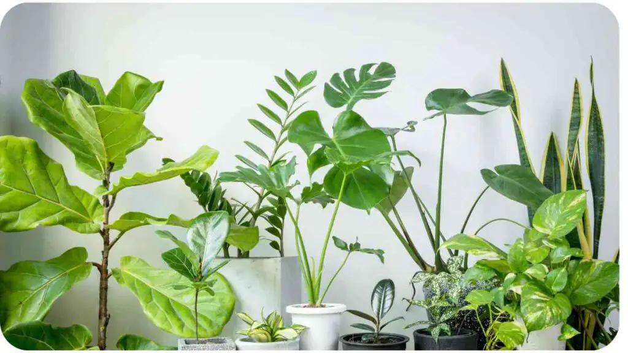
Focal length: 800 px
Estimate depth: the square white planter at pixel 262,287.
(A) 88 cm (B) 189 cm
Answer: B
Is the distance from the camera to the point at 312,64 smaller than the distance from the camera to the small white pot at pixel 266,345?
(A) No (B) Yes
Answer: A
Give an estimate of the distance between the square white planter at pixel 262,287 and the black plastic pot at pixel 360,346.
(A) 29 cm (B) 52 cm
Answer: A
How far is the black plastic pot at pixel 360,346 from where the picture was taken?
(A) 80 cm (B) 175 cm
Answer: B
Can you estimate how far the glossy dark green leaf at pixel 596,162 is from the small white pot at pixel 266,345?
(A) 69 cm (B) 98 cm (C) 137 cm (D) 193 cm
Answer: B
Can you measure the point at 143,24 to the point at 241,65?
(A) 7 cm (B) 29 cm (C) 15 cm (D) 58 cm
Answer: B
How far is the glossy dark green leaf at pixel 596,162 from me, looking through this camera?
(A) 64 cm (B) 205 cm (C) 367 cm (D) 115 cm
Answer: B
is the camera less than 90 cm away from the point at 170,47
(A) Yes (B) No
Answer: B
